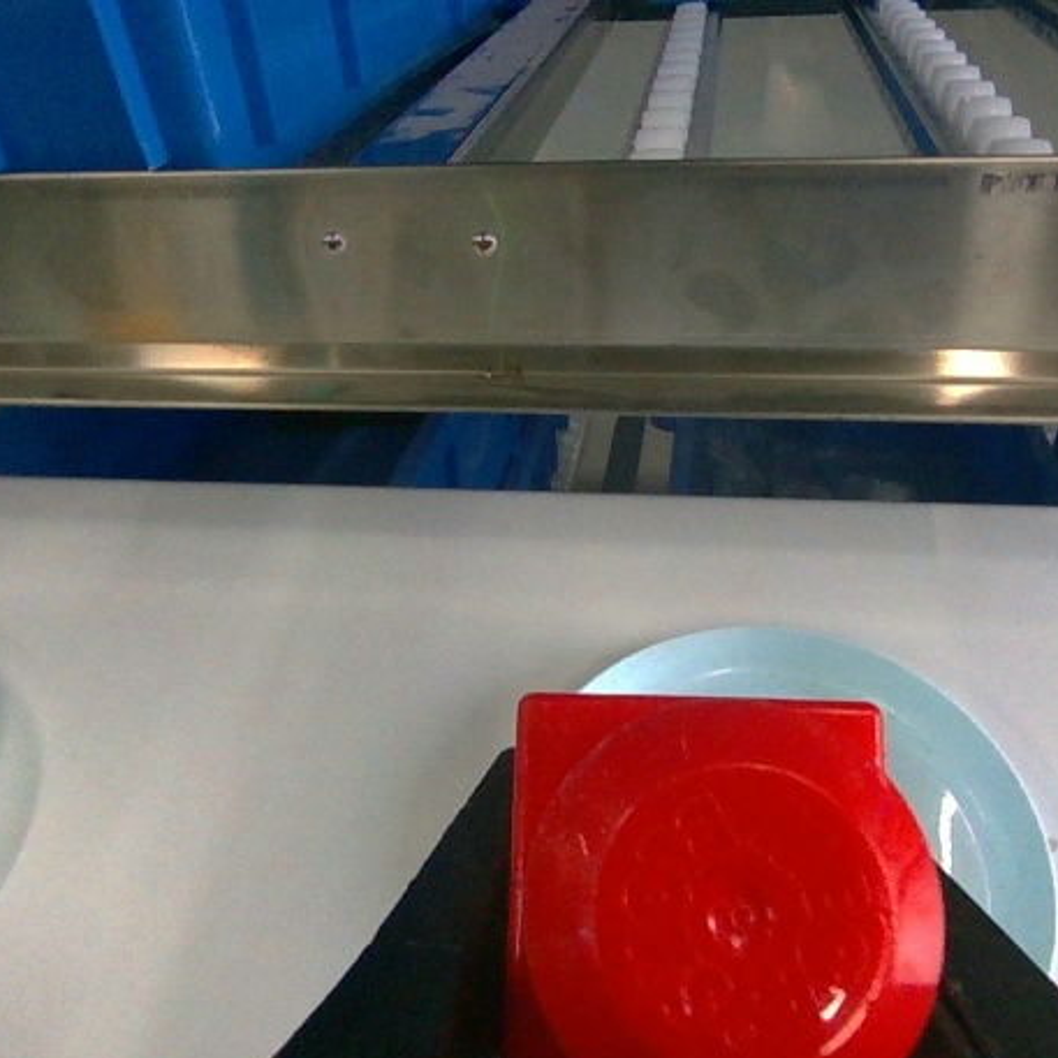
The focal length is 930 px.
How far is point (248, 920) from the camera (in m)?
0.33
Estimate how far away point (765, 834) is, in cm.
6.5
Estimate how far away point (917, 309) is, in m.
0.32
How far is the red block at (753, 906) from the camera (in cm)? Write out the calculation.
Actual size: about 3.1 cm
Edges: (512, 900), (942, 911)
Apparent size = sqrt((942 - 512)^2 + (911 - 900)^2) = 430 px
Depth = focal length * actual size / apparent size = 930 * 3.1 / 430 = 6.7 cm
